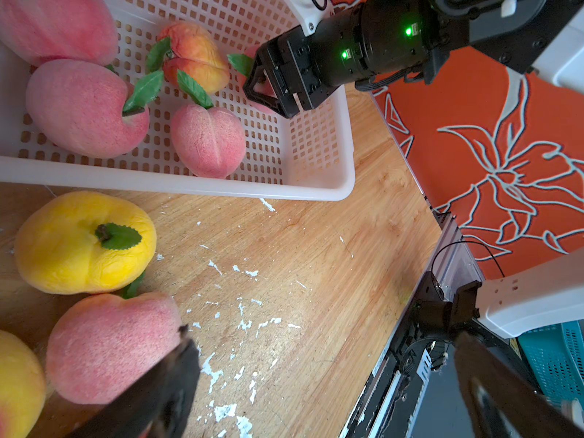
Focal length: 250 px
which is deeper the basket at column 192, row 187 or point column 331, row 210
point column 331, row 210
Work out how much farther point column 339, row 221 lies from the camera than point column 143, row 42 does. Use metres. Digits only.
0.109
How far would I have to move to get from the basket at column 192, row 187 to point column 143, row 42 in a straight line in metres? Digits only.
0.220
Can you tell how far point column 458, row 198 is from the camera in metres? Digits only.
0.593
How far is point column 51, row 226 from point column 331, row 210 in metres? Digits only.
0.318
Range to point column 538, row 204 in metres? Digits only.
0.480
Point column 477, row 317 nearer to the lens than point column 51, row 226?
no
